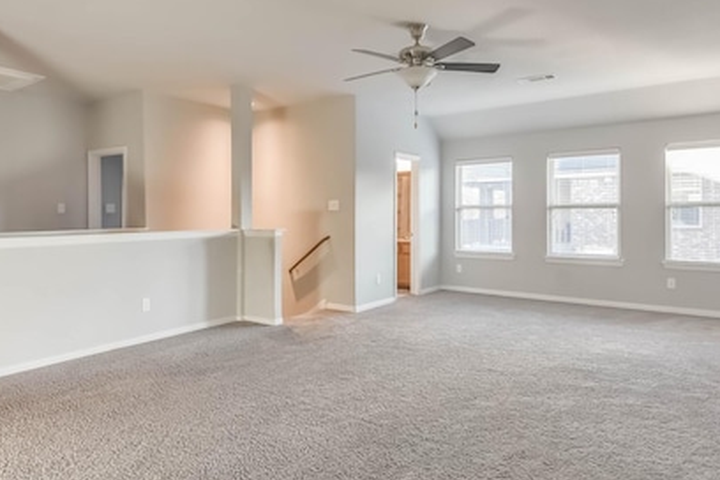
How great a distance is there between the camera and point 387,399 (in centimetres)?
359

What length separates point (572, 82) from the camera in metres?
5.98

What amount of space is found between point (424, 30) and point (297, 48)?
45.8 inches

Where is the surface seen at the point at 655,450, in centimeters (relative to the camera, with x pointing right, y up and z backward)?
(150, -107, -288)

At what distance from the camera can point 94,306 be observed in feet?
15.2

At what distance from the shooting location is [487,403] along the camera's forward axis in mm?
3548

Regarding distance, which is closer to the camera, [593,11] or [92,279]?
[593,11]

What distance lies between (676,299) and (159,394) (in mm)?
6078

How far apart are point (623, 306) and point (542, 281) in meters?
1.05

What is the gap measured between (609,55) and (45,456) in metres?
5.29

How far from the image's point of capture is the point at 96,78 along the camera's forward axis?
18.6 ft

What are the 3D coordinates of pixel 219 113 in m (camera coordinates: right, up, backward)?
(-1.91, 1.72, -7.19)

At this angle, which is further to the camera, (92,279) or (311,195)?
(311,195)

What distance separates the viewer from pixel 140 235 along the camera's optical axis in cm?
502

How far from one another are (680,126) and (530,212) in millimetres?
2070

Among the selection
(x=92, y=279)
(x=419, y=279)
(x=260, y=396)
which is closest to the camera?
(x=260, y=396)

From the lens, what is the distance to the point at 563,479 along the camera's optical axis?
2.55m

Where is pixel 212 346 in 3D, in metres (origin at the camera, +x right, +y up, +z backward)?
(-1.35, -0.97, -4.89)

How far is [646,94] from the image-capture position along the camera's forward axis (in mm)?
6370

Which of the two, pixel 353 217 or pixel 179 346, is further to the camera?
pixel 353 217

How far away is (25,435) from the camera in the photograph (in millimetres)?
2933

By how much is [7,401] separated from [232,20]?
10.0 ft

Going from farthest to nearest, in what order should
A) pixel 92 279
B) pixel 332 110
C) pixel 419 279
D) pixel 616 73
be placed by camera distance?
pixel 419 279 > pixel 332 110 > pixel 616 73 > pixel 92 279
